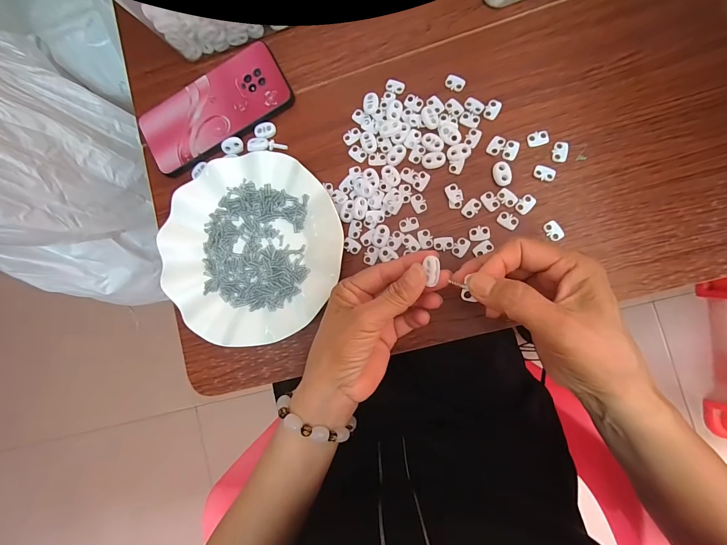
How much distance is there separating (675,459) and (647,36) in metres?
0.359

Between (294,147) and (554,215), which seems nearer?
(554,215)

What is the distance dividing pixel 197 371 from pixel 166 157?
23.2 centimetres

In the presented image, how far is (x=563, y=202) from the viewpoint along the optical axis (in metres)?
0.302

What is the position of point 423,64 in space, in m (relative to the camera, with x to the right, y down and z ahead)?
(0.061, -0.211, 0.326)

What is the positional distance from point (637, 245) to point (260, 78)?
404mm

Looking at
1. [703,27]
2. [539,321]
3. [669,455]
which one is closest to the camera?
[539,321]

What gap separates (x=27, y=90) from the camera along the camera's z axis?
1.596 feet

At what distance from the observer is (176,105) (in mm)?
350

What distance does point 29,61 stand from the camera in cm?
51.6

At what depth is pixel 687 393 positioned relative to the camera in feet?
2.408

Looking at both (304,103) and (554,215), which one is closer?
(554,215)

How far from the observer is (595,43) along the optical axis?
0.306 metres

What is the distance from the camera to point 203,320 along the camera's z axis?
0.322 meters

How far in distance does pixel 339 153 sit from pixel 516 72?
0.189 m

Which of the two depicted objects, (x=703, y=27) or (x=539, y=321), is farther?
(x=703, y=27)

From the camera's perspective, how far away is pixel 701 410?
72.3cm

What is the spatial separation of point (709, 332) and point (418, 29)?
35.99 inches

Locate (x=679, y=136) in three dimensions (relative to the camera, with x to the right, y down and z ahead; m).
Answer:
(0.283, -0.122, 0.289)

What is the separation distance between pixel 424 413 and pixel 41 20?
0.973 metres

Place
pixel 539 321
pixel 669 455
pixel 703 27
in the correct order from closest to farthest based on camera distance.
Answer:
pixel 539 321, pixel 669 455, pixel 703 27

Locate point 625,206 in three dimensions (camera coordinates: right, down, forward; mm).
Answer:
(242, -61, 297)

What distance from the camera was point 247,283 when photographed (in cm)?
33.2
